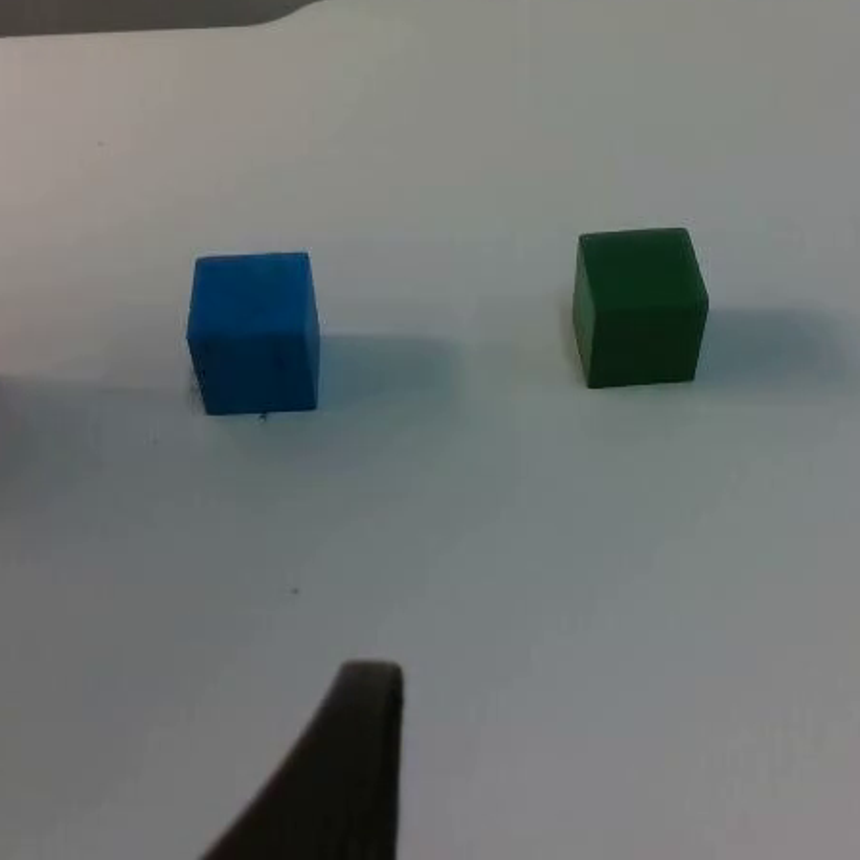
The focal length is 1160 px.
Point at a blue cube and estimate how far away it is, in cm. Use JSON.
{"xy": [251, 324], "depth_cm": 48.2}
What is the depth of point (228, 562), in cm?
46.6
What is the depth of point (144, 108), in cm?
67.3
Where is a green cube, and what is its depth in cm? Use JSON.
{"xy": [638, 286], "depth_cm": 49.6}
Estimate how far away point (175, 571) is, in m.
0.464
